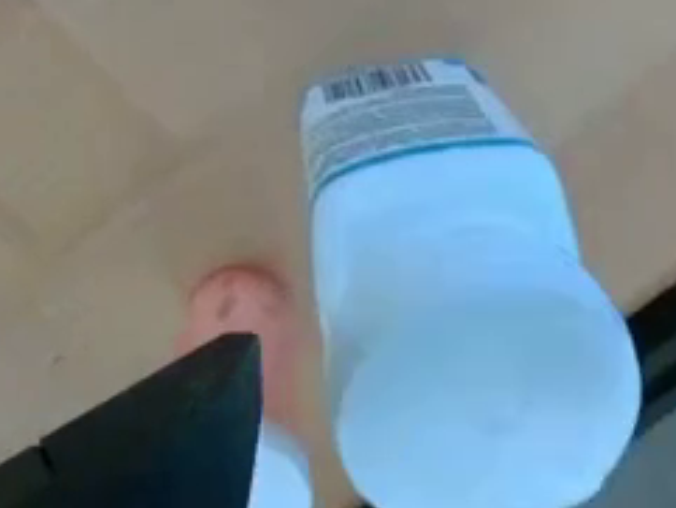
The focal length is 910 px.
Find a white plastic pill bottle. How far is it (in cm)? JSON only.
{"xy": [455, 312], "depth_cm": 11.0}
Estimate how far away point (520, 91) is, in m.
0.188
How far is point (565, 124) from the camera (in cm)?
19.3
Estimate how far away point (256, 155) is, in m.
0.185
